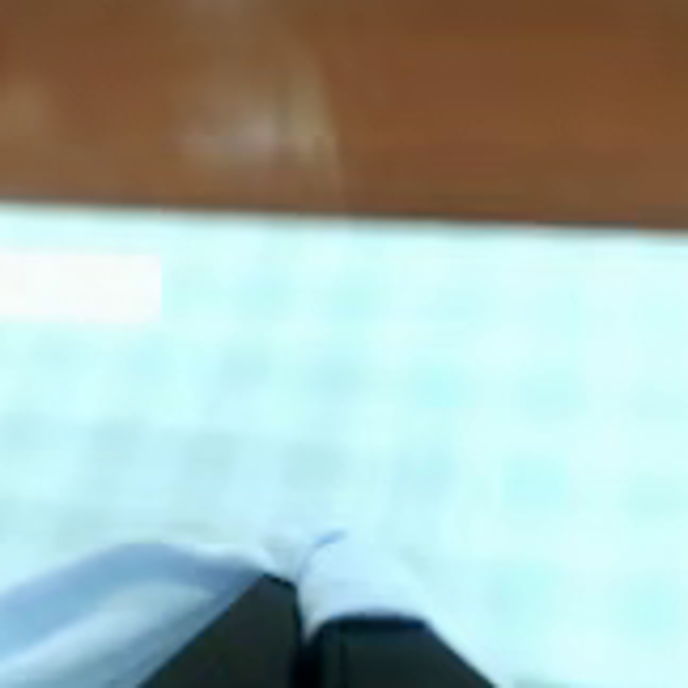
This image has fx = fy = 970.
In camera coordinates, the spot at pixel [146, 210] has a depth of 85.9 cm.
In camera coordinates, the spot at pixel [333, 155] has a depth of 86.7 cm.
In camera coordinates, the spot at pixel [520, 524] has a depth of 64.5 cm.
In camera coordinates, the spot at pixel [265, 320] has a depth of 77.2 cm.
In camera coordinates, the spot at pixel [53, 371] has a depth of 76.8 cm.
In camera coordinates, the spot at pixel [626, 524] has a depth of 63.6 cm.
